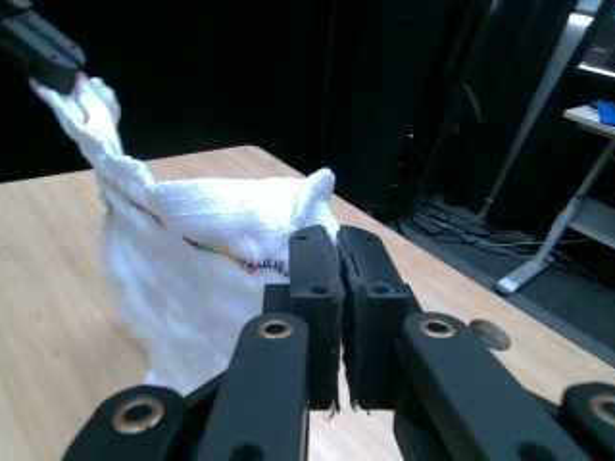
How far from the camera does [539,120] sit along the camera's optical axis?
6.468ft

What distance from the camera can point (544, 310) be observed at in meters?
1.736

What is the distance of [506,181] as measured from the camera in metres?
2.147

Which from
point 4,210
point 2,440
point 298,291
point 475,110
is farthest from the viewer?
point 475,110

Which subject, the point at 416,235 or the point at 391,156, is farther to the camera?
the point at 416,235

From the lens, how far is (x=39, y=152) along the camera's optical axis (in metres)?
1.150

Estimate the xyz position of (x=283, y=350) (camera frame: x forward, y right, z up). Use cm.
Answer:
(6.3, -0.4, -1.8)

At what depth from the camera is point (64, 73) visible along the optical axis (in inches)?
8.91

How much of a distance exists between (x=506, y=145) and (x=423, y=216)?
1.738 ft

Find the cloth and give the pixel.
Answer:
(179, 279)

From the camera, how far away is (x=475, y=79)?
6.168 feet

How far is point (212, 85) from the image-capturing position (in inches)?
57.40

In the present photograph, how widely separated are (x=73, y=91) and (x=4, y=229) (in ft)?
1.055

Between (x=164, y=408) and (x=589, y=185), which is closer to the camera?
(x=164, y=408)

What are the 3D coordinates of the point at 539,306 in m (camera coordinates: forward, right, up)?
(1.754, 0.962, -0.316)

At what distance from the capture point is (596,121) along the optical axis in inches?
52.56

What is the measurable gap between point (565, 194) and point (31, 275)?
220.6cm

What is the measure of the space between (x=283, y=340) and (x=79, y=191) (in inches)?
23.26
